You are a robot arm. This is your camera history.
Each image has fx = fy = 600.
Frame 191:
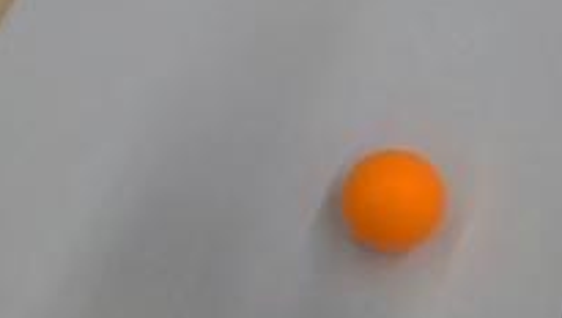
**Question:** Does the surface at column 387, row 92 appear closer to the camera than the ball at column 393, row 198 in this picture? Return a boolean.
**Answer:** false

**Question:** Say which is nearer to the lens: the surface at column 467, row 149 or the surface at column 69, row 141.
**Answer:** the surface at column 467, row 149

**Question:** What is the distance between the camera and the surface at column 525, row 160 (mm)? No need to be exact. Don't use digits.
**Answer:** two hundred sixty-five millimetres

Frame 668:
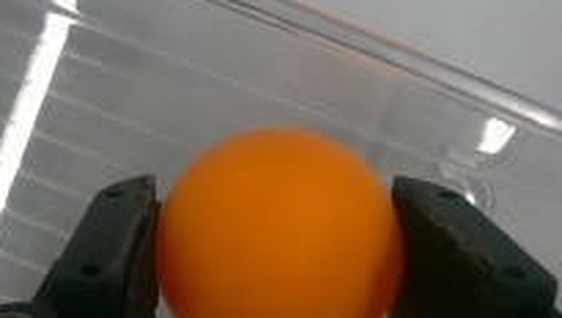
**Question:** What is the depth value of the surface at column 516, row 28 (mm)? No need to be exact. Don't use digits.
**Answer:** one hundred fifty-one millimetres

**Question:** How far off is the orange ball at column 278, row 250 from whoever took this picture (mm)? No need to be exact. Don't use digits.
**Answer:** seventy-six millimetres

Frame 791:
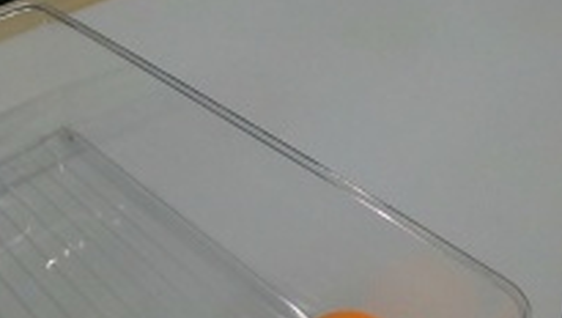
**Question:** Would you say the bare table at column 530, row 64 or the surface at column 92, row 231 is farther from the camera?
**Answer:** the bare table at column 530, row 64

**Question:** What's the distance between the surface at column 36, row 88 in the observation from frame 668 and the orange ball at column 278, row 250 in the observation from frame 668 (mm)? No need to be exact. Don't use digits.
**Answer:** ninety-eight millimetres

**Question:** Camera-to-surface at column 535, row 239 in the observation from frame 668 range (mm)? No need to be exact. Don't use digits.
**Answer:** one hundred fifty-four millimetres

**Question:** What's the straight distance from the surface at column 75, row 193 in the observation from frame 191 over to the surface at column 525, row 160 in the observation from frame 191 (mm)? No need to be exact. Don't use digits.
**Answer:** two hundred sixteen millimetres

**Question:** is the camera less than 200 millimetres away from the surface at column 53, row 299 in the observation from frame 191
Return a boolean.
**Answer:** false

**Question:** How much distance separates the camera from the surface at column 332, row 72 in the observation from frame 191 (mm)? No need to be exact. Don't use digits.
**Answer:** three hundred millimetres

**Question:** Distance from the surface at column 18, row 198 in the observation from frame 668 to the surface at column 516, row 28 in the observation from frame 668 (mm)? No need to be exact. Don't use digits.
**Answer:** one hundred thirty-one millimetres

